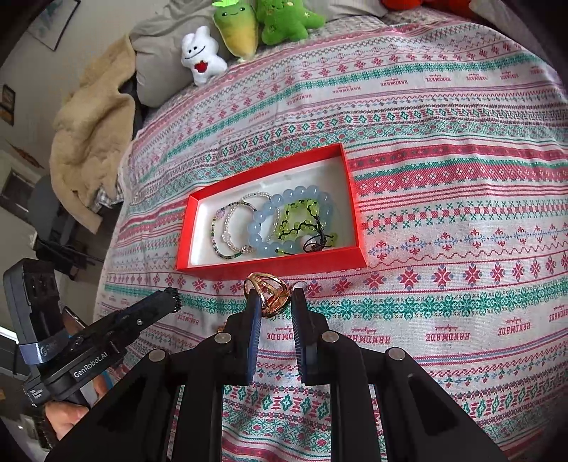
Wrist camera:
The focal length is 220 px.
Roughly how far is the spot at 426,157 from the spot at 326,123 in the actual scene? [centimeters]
13.3
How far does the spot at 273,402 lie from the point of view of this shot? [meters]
0.162
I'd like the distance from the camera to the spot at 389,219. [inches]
7.3
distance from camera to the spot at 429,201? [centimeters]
16.9
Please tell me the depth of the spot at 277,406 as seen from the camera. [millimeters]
161
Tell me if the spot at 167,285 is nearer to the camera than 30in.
Yes.
